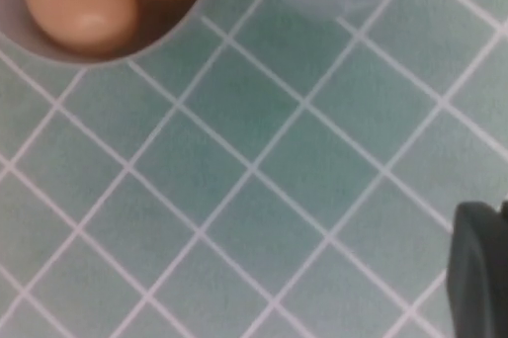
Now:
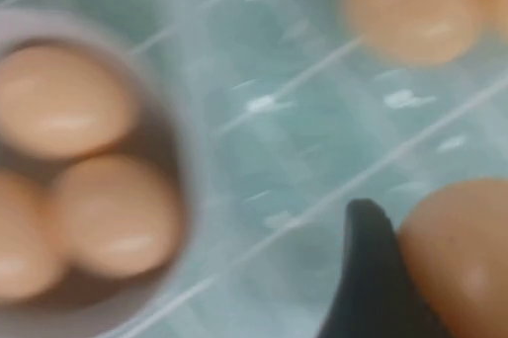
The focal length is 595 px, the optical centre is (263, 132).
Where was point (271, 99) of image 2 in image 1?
out of view
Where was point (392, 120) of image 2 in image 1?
out of view
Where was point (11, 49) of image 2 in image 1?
out of view
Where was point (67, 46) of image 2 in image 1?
out of view
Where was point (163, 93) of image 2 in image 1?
out of view
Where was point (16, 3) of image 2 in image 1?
out of view
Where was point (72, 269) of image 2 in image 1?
[147, 12]
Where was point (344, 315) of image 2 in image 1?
on the gripper
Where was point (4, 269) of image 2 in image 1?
[91, 8]
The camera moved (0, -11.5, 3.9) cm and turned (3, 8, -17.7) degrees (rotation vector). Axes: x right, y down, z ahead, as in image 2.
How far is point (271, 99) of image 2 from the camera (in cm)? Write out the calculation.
Match in image 1: out of view, so can't triangulate
Depth by eye ~ 25.2 cm
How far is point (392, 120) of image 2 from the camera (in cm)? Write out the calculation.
Match in image 1: out of view, so can't triangulate
Depth by eye ~ 25.0 cm
